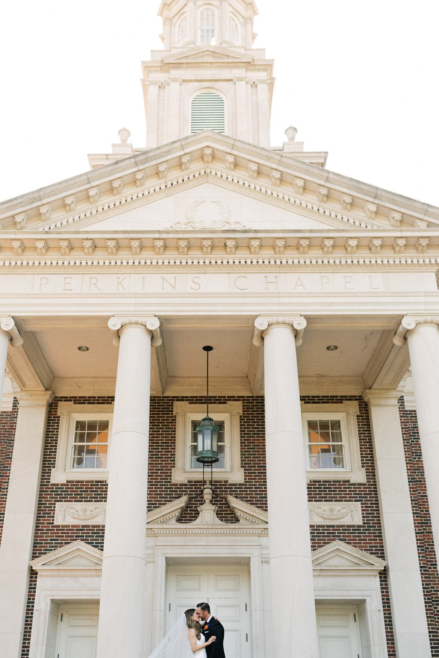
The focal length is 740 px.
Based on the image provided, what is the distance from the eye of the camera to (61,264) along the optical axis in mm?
13787

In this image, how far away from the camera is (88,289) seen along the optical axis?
1362 centimetres

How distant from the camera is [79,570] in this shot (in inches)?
586

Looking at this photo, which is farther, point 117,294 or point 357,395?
point 357,395

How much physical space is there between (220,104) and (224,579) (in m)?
14.0

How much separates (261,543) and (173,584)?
2000 millimetres

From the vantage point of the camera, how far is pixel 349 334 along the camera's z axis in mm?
14712

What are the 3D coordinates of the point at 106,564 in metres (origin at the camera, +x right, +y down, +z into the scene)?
(-1.76, 3.66, 11.45)

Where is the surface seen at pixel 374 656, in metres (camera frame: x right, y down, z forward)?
(2.97, 6.28, 14.24)

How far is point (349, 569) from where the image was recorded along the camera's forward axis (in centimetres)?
1498

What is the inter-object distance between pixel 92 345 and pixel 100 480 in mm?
2937

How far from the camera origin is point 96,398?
16.6 m

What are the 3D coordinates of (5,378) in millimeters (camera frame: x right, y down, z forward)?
(-4947, 1136, 17059)

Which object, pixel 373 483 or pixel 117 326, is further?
pixel 373 483

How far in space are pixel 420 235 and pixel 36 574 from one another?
32.9 feet

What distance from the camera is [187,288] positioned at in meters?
13.6

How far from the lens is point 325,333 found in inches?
576

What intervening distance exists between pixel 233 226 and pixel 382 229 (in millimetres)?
2732

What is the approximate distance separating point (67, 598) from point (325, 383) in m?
7.12

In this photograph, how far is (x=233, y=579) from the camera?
15.2 meters
